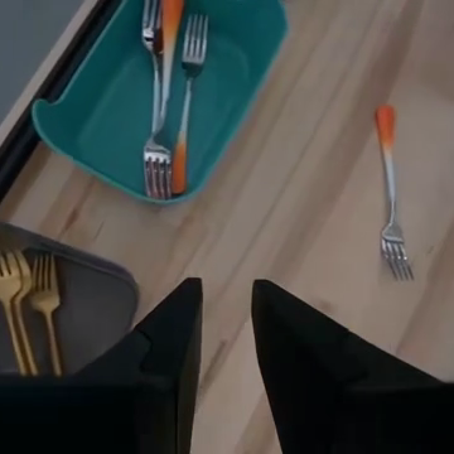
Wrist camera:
Seen from the wrist camera, if the gripper carried a box over to the silver-tined fork at (394,254), which way would the gripper move, right or left?
Answer:
right
Of the right or left border of the picture, which does the silver-tined fork at (394,254) sit nearer to?
Answer:
right
If the image gets a direction arrow showing which way the gripper must move to reach the gold fork at (47,289), does it point left or right?
Answer:
left
